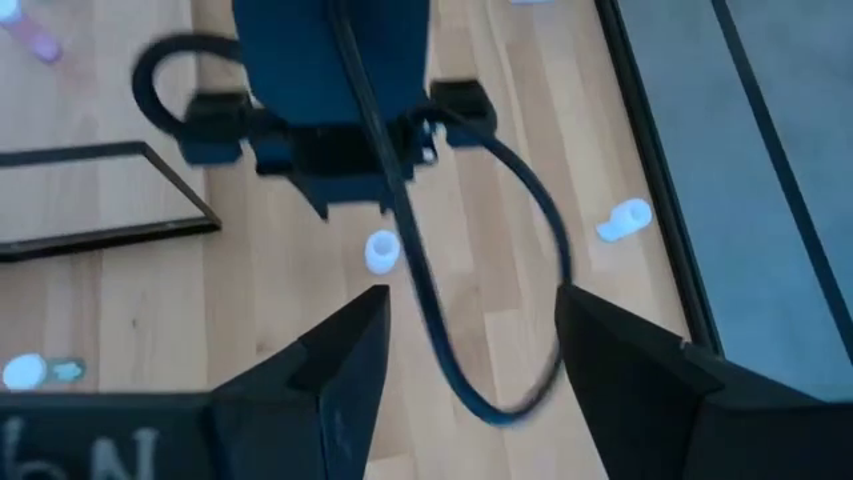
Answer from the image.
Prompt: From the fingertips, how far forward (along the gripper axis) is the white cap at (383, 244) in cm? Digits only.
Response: 30.6

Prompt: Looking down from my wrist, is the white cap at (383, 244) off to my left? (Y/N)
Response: Y

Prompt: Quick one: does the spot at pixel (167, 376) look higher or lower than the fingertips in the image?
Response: lower

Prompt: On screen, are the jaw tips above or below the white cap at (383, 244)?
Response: below

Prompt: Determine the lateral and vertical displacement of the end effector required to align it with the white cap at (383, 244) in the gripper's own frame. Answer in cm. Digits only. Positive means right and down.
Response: [-5.3, 10.4]

